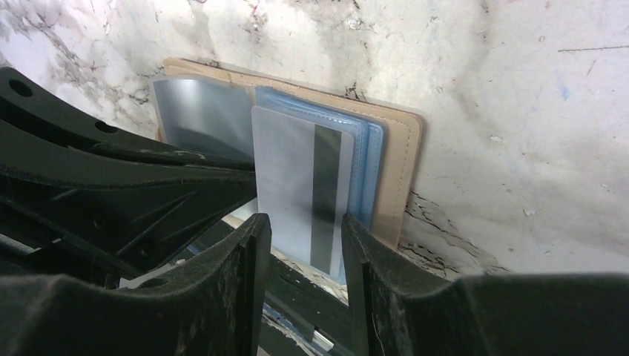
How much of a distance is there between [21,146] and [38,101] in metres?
0.03

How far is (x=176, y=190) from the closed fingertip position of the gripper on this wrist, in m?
0.07

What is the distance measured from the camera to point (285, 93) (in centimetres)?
15.2

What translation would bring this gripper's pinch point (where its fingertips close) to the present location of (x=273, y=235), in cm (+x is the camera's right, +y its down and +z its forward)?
(-1.9, 1.3, 3.4)

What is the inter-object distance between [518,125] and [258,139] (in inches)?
4.28

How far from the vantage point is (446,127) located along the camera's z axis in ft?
0.38

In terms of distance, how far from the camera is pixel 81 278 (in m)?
0.15

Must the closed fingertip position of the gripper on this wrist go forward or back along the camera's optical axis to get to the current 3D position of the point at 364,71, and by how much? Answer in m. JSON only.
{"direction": "back", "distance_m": 0.023}

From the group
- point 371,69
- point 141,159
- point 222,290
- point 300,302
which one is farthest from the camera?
point 300,302

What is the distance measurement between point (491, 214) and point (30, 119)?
0.602 feet

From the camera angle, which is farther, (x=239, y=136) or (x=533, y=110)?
(x=239, y=136)

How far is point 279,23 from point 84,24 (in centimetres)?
20.8

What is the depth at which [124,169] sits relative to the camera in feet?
0.46

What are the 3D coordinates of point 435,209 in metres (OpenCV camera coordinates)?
(0.049, 0.012, 0.131)

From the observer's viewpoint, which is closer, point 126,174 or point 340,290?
point 126,174

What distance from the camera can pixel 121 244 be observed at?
6.09 inches

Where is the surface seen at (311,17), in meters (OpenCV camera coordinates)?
(-0.002, -0.066, 0.130)

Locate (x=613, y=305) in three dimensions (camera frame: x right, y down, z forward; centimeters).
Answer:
(2.9, 1.2, 3.1)

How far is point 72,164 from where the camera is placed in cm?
12.7

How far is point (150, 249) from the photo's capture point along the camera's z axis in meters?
0.17

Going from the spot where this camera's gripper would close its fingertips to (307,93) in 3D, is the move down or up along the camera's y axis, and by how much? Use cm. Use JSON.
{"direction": "up", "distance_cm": 5.8}

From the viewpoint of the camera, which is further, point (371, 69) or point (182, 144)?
point (182, 144)

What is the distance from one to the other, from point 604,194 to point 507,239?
0.03 meters

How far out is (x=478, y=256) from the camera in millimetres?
128

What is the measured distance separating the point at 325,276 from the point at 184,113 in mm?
118

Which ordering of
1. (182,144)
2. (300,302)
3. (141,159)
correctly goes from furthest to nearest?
(300,302)
(182,144)
(141,159)

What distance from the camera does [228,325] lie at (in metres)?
0.09
